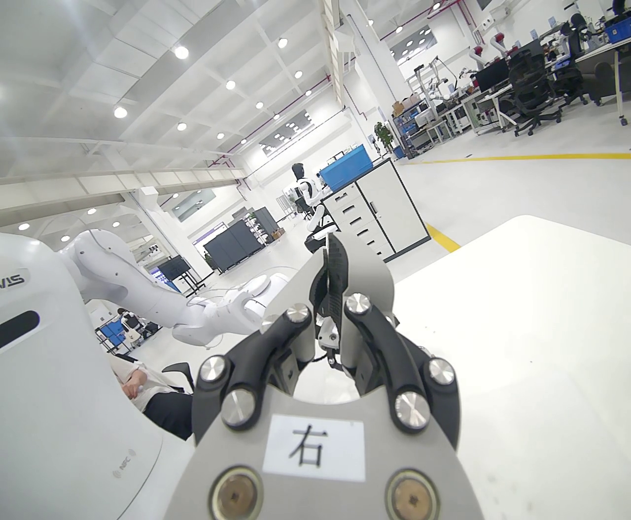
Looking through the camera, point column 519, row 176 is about 95 inches away.
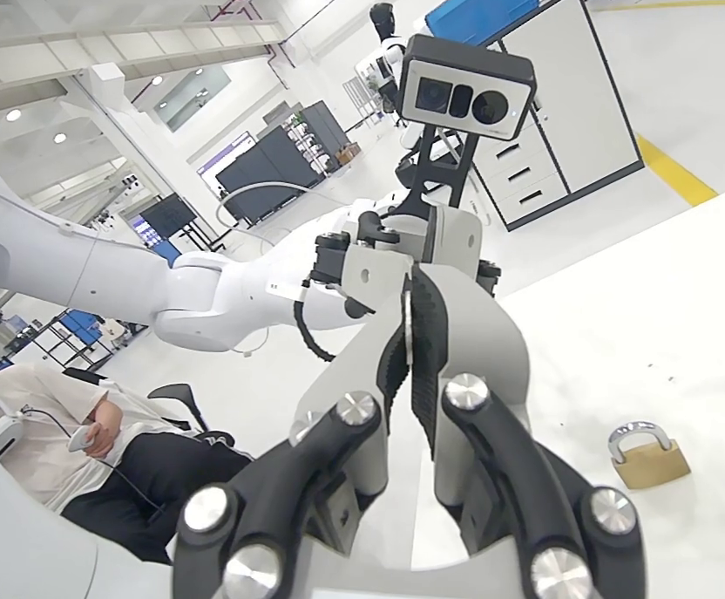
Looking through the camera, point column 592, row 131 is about 77 inches away.
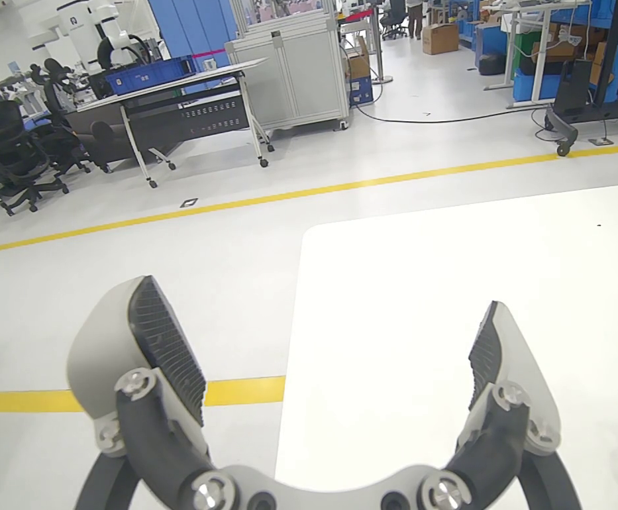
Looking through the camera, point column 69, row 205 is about 128 inches away.
